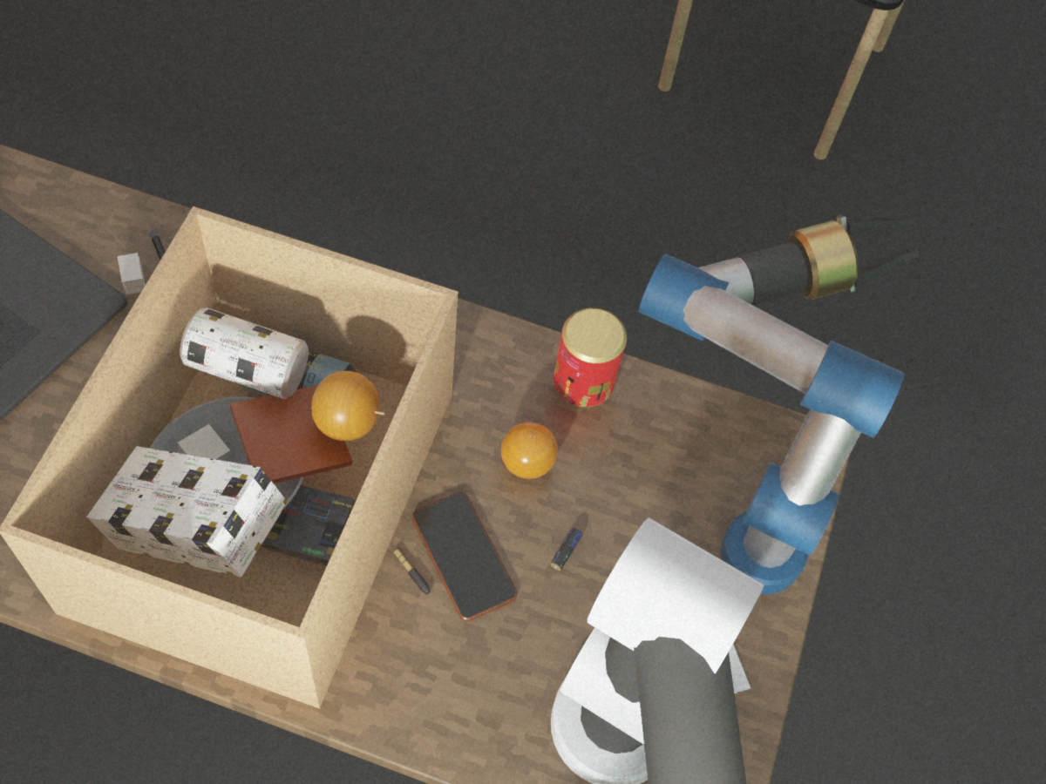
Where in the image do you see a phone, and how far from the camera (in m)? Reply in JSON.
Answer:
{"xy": [464, 557], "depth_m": 1.407}

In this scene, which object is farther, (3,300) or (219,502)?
(3,300)

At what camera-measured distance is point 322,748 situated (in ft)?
6.818

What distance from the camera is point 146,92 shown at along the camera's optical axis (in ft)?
8.997

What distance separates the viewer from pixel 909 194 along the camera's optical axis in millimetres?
2765

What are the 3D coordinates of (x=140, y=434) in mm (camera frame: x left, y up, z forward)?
(419, -46, 1395)

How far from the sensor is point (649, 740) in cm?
98.9

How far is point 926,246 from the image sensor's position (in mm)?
2696

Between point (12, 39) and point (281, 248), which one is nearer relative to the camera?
point (281, 248)

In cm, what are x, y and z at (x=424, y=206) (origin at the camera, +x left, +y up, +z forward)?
(20.4, 38.6, 264.7)

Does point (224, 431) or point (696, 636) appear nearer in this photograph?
point (696, 636)

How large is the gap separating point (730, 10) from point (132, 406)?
2101mm

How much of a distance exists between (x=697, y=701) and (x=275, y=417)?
0.592m

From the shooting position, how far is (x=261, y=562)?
139.1 centimetres

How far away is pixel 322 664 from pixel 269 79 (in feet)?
6.035

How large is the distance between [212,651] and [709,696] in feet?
1.760

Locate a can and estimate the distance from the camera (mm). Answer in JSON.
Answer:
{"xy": [589, 356], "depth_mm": 1429}

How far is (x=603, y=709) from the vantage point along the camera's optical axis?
1.159 metres

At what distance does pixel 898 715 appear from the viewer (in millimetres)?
2180
